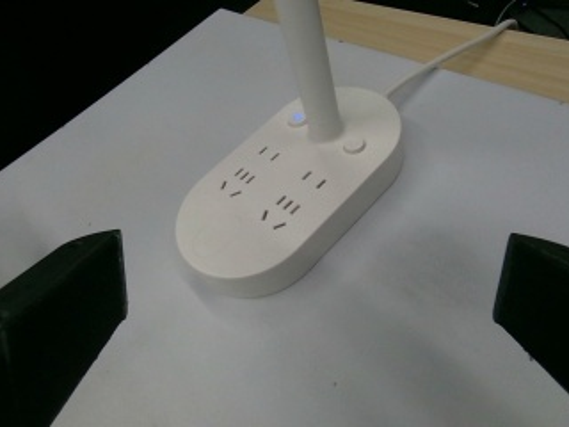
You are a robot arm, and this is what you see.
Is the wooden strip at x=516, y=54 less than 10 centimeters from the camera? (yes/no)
no
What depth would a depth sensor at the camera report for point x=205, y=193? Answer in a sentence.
That's 26.8 centimeters.
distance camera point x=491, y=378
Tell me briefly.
Somewhere near 18.7 centimeters.
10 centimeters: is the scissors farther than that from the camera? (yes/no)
I don't see any scissors in this image.
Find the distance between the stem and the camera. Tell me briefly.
About 22.1 centimeters from the camera.
